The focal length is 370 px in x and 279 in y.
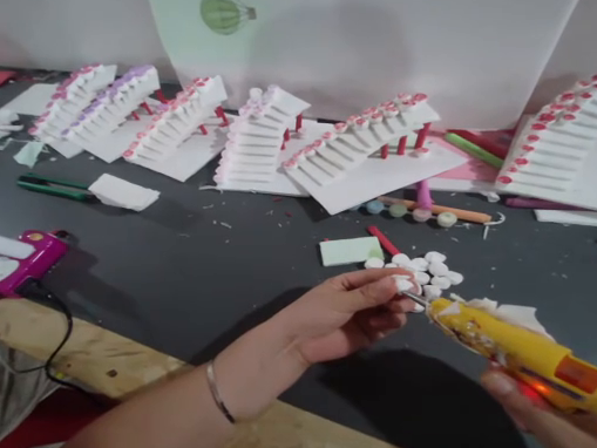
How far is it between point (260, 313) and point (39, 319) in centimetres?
24.7

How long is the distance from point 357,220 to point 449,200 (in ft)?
0.382

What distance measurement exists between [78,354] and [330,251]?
296 mm

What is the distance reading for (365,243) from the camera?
41.6 cm

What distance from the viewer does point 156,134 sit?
0.541 meters

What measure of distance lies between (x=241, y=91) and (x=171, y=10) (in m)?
0.161

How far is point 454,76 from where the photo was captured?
446 millimetres

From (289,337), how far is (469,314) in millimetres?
134

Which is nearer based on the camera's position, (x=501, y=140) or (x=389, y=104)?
(x=389, y=104)

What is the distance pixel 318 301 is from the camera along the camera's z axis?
294 mm

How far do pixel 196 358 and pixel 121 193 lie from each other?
0.281 m

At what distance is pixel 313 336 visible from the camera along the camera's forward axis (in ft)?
0.959

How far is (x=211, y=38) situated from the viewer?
19.82 inches

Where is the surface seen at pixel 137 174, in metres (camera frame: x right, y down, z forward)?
(-0.237, -0.096, 0.517)

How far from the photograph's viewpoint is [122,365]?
0.344 m

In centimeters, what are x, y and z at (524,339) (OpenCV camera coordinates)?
(12.1, 8.3, 21.2)

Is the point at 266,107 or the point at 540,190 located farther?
the point at 266,107

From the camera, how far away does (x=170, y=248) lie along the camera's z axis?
43.2 cm

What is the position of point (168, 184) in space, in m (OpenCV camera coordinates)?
(-0.184, -0.074, 0.501)

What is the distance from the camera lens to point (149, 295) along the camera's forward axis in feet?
1.278
